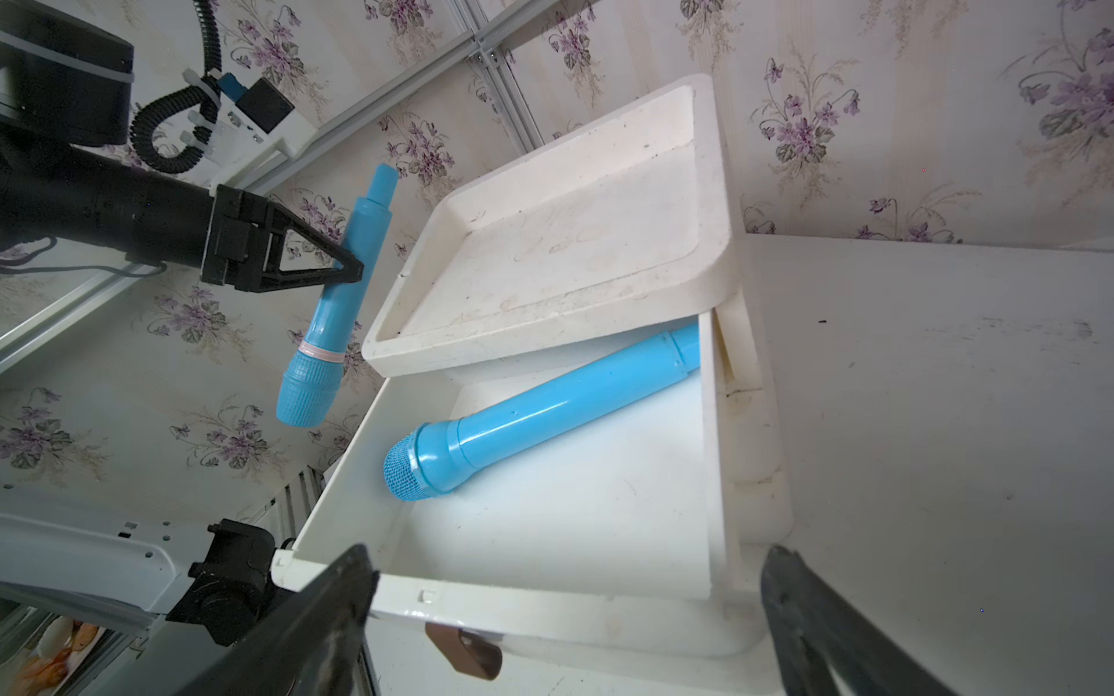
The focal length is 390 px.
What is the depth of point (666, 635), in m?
0.118
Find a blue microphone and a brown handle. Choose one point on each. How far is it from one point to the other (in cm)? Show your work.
Blue microphone: pixel (543, 410), depth: about 25.3 cm
Brown handle: pixel (463, 651), depth: about 16.7 cm
Offset in the image plane: about 8.9 cm
Depth offset = 25.3 - 16.7 = 8.6 cm
Total distance = sqrt(offset in the image plane^2 + depth offset^2) = sqrt(8.9^2 + 8.6^2) = 12.4 cm
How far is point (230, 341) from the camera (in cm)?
62.5
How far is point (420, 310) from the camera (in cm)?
32.2
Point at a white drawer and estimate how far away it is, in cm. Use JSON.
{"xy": [543, 612], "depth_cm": 13.8}
